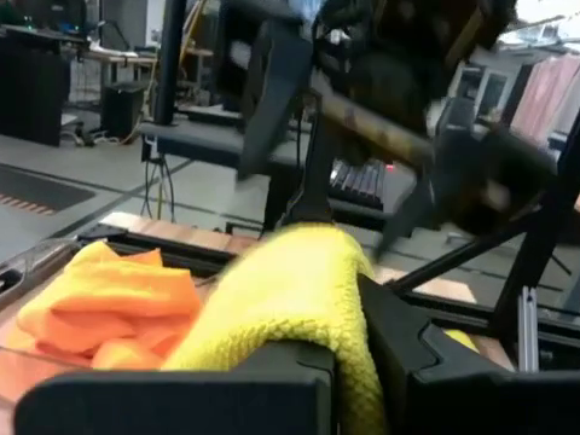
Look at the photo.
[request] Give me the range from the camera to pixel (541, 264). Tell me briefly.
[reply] From the viewpoint of this photo, pixel (541, 264) is 23.0 inches away.
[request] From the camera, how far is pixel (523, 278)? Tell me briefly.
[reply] In camera coordinates, pixel (523, 278) has a depth of 23.6 inches.
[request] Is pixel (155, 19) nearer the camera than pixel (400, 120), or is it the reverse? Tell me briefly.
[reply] Between pixel (155, 19) and pixel (400, 120), the one more in the foreground is pixel (400, 120).
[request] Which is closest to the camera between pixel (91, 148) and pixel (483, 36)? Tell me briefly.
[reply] Measured from the camera, the closer of pixel (91, 148) and pixel (483, 36) is pixel (483, 36).
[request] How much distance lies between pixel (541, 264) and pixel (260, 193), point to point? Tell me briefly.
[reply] Measured in 3D, the distance from pixel (541, 264) to pixel (260, 193) is 119.9 inches.
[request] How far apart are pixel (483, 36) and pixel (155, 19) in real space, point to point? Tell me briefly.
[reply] Measured in 3D, the distance from pixel (483, 36) to pixel (155, 19) is 210.1 inches.
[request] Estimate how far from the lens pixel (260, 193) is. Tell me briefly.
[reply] The range from the camera to pixel (260, 193) is 139.6 inches.
